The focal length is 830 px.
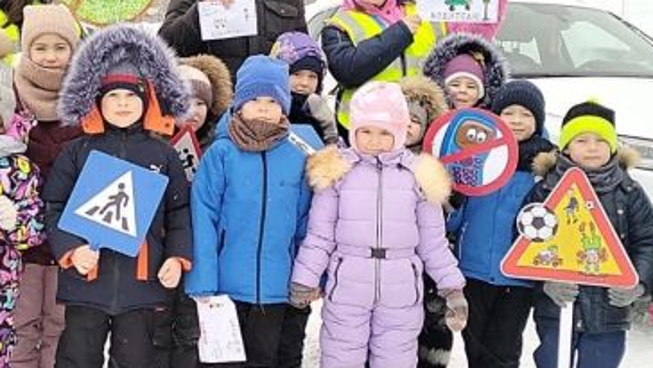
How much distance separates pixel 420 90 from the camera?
3.78 metres

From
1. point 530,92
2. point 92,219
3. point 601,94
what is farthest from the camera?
point 601,94

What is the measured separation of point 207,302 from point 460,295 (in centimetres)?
98

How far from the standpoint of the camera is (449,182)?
3.33 m

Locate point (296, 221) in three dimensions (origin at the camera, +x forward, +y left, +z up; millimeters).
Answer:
(3320, 121, -150)

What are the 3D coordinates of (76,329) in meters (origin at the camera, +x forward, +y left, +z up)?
(3.07, 0.95, -0.55)

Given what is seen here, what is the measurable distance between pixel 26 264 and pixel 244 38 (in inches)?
60.3

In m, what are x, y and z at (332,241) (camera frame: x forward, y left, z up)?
(3.25, -0.02, -0.22)

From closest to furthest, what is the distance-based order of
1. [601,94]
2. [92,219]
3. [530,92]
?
[92,219], [530,92], [601,94]

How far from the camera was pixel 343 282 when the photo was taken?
3.23 meters

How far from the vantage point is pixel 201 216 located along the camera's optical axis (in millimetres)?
3175

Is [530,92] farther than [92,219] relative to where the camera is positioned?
Yes

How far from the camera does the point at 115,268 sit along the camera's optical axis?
307cm

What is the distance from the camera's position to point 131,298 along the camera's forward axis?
3.09m

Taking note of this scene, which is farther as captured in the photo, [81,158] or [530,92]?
[530,92]

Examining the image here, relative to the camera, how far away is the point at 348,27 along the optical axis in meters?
4.04

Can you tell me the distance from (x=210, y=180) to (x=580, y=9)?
4053mm

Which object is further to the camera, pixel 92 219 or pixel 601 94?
pixel 601 94

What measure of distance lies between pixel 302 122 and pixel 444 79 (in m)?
0.75

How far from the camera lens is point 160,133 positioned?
3220 millimetres

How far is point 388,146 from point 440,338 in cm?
119

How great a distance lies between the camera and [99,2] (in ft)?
13.6

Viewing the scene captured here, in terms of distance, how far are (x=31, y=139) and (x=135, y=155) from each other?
540mm
